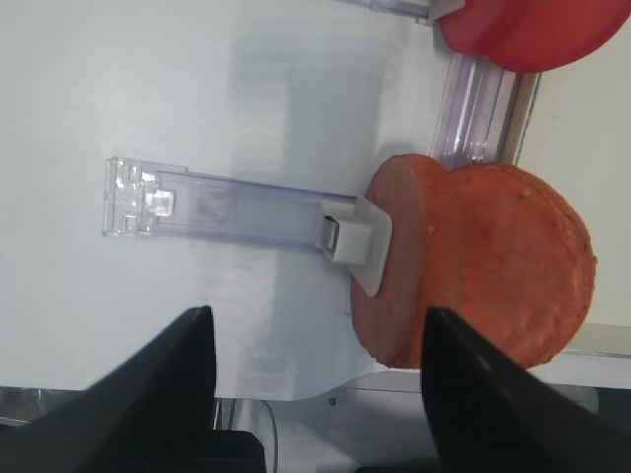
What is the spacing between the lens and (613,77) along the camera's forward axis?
0.27 m

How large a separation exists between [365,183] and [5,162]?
178mm

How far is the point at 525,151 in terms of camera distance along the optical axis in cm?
27.6

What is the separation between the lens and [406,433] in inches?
22.07

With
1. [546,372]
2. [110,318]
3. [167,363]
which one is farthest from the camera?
[546,372]

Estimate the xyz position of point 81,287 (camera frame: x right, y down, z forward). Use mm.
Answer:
(-122, 38, 252)

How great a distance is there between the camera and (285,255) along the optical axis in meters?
0.27

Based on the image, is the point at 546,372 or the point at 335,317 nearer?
the point at 335,317

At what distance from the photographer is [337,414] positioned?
1.777 ft

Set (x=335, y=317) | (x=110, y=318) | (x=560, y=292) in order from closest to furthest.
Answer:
(x=560, y=292) < (x=110, y=318) < (x=335, y=317)

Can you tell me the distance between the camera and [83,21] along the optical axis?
0.730ft

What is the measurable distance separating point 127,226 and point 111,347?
0.07 m

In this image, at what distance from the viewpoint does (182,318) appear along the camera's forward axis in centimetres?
10.8

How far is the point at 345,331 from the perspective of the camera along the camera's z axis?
0.28 metres

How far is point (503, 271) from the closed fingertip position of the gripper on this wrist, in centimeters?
12.8

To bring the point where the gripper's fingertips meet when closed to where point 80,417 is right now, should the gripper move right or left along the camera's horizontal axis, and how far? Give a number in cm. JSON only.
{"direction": "left", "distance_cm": 3.6}

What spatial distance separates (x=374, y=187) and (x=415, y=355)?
0.09m

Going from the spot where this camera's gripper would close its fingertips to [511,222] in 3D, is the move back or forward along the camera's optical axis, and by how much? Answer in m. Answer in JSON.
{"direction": "forward", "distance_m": 0.094}

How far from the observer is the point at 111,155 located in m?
0.24

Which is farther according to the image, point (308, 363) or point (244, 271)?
point (308, 363)

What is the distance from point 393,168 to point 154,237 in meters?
0.13

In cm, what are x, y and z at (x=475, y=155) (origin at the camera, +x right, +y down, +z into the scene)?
(8.9, -3.3, 27.1)

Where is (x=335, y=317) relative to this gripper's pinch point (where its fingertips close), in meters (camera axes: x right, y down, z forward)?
(0.010, 0.032, 0.161)

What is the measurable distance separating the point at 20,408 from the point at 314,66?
0.26 meters

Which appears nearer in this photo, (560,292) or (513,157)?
(560,292)

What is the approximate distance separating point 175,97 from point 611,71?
0.24 meters

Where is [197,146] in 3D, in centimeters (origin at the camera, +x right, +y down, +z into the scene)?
(-6.0, -3.4, 24.4)
